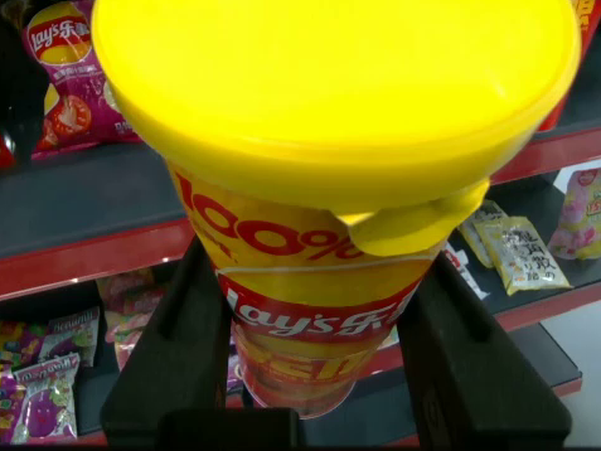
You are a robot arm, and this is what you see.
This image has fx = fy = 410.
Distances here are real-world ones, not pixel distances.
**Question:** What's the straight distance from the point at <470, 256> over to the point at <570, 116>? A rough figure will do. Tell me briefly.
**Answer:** I'd say 0.45 meters.

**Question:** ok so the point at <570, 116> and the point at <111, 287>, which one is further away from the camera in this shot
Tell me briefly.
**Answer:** The point at <111, 287> is more distant.

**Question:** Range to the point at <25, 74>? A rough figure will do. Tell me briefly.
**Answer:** 0.57 meters or so.

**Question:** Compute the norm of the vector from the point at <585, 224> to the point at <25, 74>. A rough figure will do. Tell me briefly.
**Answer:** My estimate is 1.03 meters.

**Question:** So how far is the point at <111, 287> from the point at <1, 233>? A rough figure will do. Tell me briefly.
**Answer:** Looks like 0.47 meters.

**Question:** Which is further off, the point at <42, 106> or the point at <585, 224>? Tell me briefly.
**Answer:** The point at <585, 224> is further.

